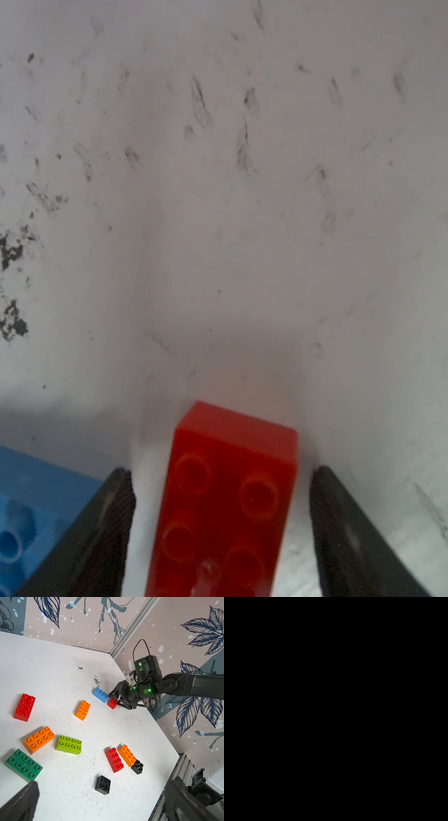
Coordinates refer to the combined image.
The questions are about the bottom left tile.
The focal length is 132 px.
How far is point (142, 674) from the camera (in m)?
0.429
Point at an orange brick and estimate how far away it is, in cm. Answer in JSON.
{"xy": [39, 738], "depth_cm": 30.6}
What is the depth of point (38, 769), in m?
0.272
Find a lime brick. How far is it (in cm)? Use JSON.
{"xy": [69, 744], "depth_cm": 34.3}
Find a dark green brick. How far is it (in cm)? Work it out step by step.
Location: (23, 765)
Endpoints: (10, 756), (37, 775)
Span in pixels = √((37 − 10)² + (775 − 756)²) = 33 px
Actual span ≈ 6.3 cm
Distance = focal length × actual span / span in pixels = 132 × 6.3 / 33 = 25.2 cm
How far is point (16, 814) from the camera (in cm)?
7.1
